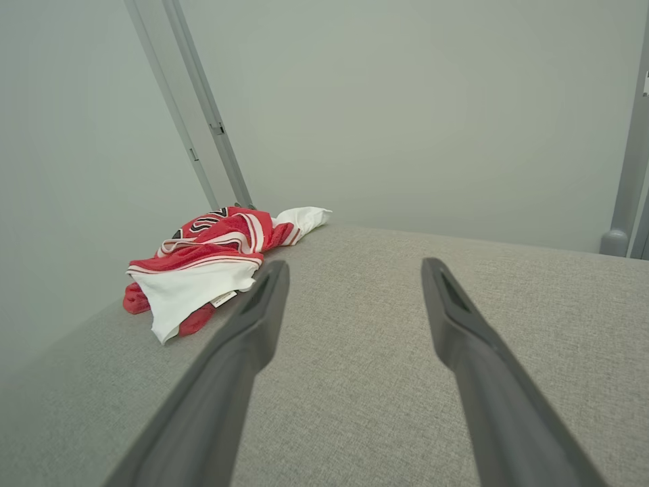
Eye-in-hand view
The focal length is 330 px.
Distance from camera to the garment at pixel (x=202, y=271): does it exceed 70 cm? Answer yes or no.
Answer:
No
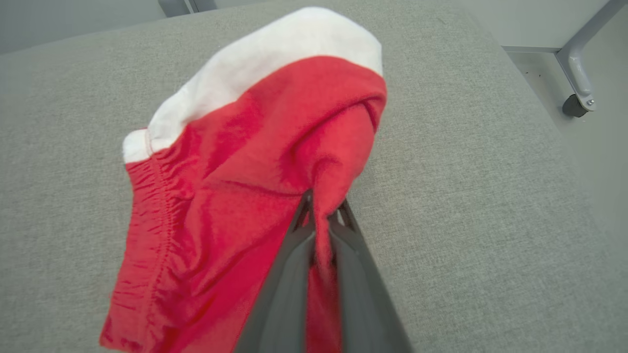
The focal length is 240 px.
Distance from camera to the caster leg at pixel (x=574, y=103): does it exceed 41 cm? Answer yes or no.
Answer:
Yes
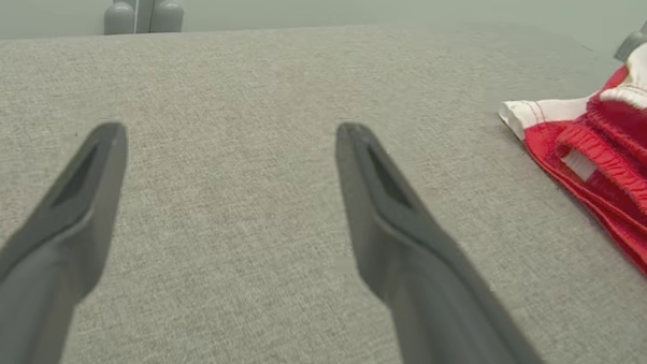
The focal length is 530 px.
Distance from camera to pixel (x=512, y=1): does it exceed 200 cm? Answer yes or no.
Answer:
No
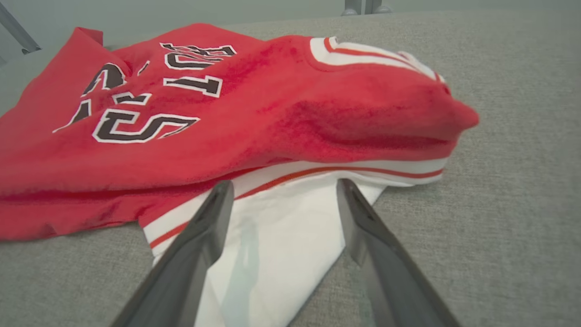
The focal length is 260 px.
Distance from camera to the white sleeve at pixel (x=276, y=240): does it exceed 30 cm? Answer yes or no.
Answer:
No
